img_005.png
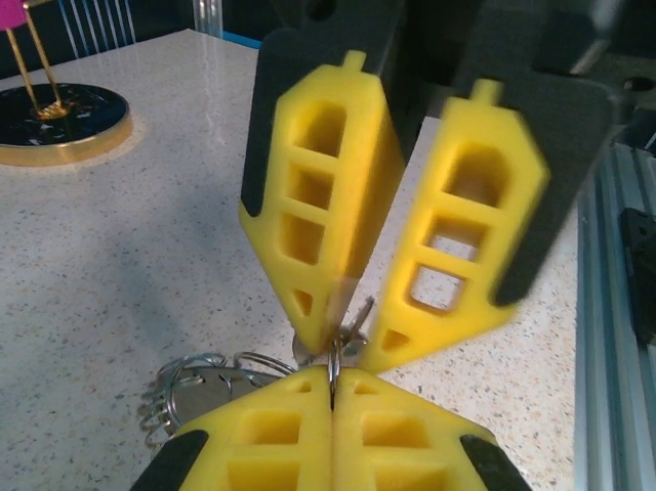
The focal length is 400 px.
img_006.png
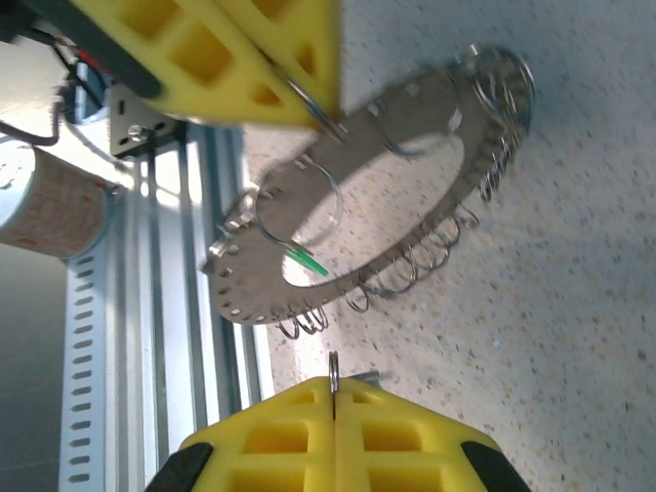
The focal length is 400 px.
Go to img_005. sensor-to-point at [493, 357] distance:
28.5 centimetres
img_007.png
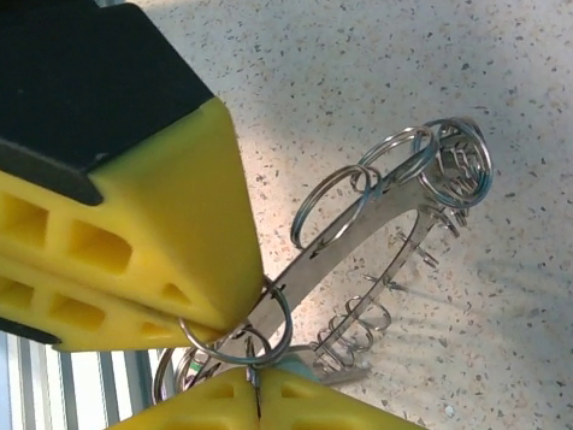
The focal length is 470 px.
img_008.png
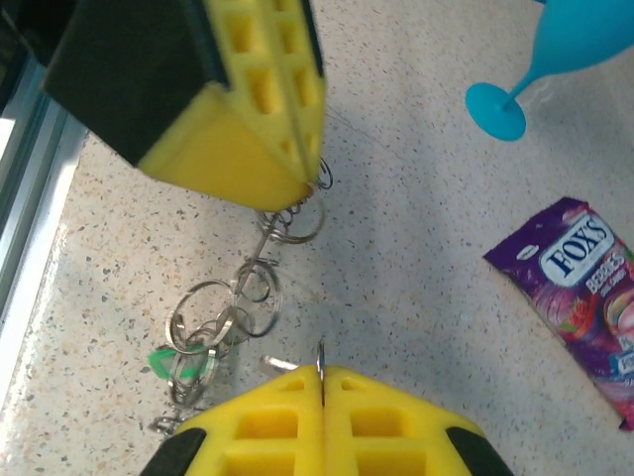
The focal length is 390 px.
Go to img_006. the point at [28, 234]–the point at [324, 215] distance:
20.3 centimetres
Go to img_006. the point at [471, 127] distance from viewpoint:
12.5 centimetres
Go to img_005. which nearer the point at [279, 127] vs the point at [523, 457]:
the point at [279, 127]
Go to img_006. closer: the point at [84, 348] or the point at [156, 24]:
the point at [156, 24]
